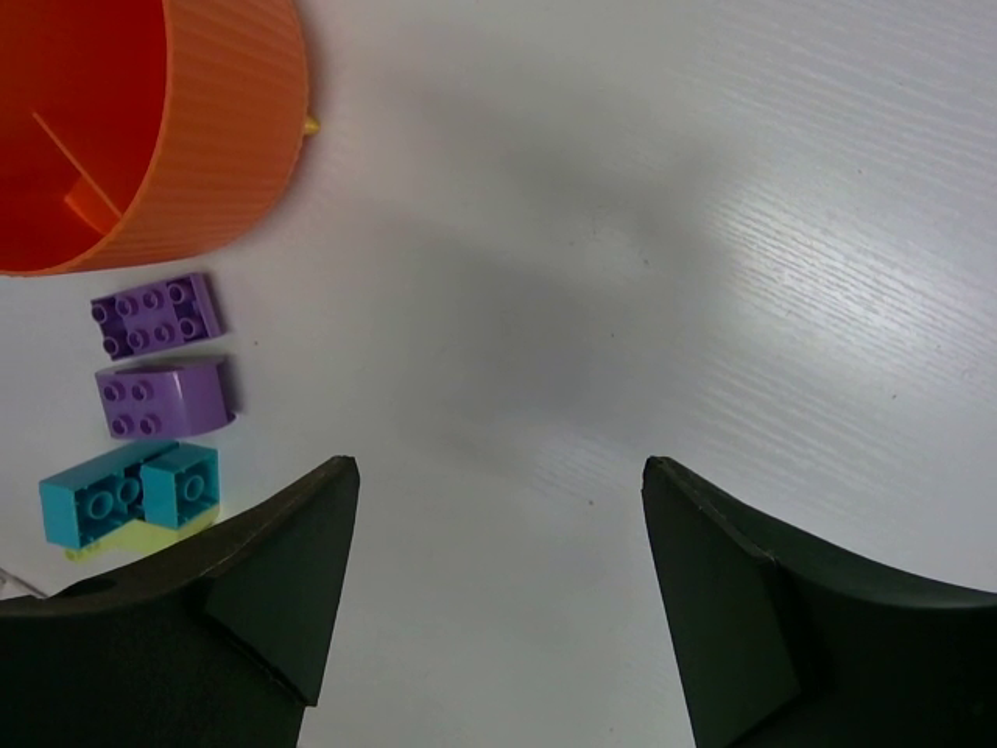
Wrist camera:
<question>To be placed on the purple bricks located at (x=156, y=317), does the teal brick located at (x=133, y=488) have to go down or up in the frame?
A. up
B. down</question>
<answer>A</answer>
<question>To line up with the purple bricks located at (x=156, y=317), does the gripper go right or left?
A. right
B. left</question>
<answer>B</answer>
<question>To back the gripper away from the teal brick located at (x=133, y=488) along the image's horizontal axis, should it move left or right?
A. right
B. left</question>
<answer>A</answer>
